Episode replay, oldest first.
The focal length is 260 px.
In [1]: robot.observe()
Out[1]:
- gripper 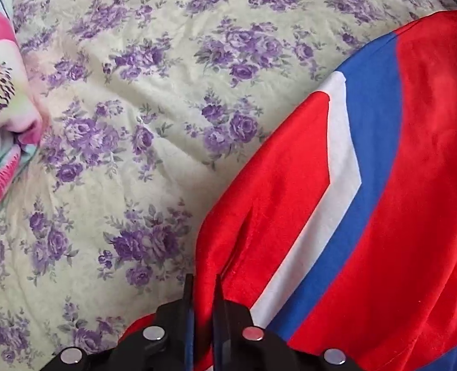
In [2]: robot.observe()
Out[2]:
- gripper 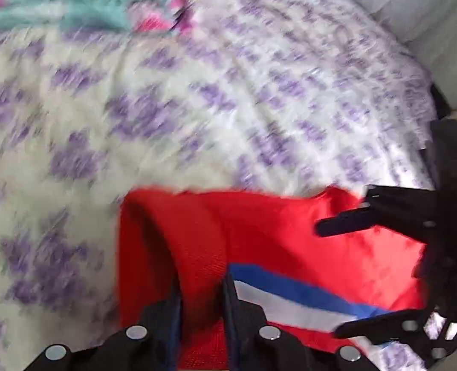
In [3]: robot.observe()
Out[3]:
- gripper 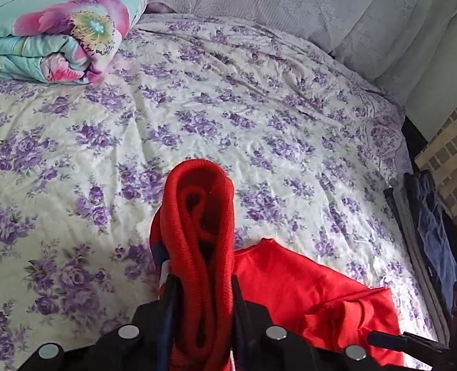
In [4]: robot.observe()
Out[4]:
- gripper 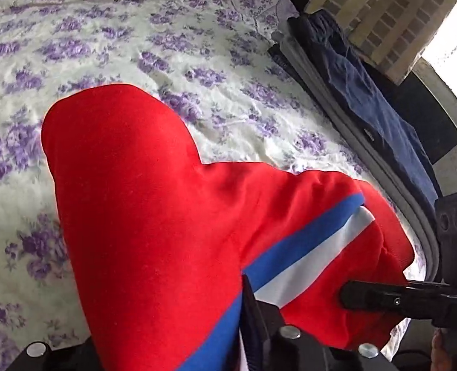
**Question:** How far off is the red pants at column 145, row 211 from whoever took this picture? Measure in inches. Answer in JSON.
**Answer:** {"estimate_in": 3.2}

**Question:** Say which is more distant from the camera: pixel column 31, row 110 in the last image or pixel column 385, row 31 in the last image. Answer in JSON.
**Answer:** {"estimate": "pixel column 385, row 31 in the last image"}

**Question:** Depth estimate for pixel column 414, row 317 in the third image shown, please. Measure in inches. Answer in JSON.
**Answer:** {"estimate_in": 14.6}

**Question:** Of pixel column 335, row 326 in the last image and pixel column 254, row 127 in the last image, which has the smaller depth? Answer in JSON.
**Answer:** {"estimate": "pixel column 335, row 326 in the last image"}

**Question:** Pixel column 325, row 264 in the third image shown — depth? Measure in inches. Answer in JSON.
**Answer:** {"estimate_in": 13.4}

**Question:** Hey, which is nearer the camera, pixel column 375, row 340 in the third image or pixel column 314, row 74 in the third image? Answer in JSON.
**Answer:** {"estimate": "pixel column 375, row 340 in the third image"}

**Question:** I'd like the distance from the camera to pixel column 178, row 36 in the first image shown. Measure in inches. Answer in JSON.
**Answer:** {"estimate_in": 8.2}

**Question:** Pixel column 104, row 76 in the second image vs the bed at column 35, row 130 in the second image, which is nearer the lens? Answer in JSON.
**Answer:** {"estimate": "bed at column 35, row 130 in the second image"}

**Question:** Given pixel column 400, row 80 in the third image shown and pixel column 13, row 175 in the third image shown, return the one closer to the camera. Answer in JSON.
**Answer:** {"estimate": "pixel column 13, row 175 in the third image shown"}

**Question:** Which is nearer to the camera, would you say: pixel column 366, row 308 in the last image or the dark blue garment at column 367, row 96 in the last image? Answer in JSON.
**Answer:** {"estimate": "pixel column 366, row 308 in the last image"}

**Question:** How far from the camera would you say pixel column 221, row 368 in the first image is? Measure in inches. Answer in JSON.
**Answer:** {"estimate_in": 2.4}

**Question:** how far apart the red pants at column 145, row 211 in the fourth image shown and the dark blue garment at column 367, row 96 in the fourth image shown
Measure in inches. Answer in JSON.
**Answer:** {"estimate_in": 18.3}

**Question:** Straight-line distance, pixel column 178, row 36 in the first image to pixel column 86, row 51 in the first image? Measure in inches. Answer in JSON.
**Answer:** {"estimate_in": 3.6}

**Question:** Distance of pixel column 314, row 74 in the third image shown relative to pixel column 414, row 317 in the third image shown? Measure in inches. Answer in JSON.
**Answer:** {"estimate_in": 25.9}

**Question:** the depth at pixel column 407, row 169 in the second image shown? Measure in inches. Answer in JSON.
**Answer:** {"estimate_in": 19.9}

